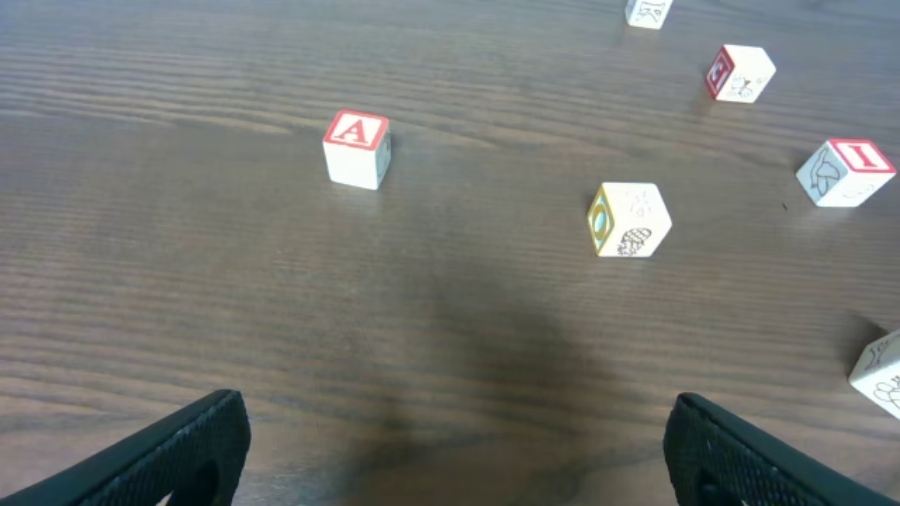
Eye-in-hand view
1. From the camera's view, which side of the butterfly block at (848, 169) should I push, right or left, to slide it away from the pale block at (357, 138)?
Left.
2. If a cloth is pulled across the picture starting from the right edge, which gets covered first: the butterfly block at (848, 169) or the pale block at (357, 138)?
The butterfly block.
